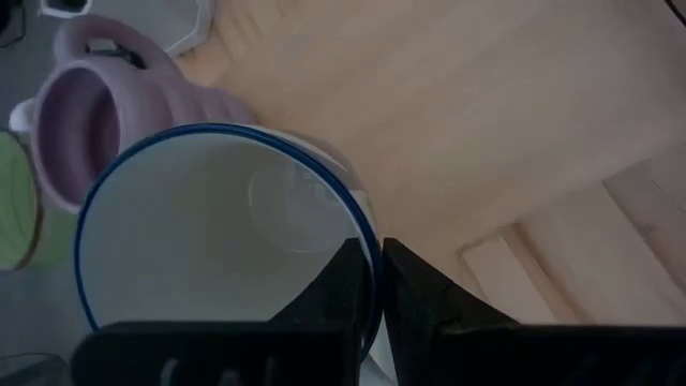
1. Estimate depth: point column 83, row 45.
approx. 0.192 m
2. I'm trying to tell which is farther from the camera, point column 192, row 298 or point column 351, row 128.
point column 351, row 128
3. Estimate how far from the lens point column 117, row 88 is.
approx. 0.158 m
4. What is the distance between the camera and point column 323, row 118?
approx. 0.228 m
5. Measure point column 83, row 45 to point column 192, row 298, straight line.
approx. 0.162 m
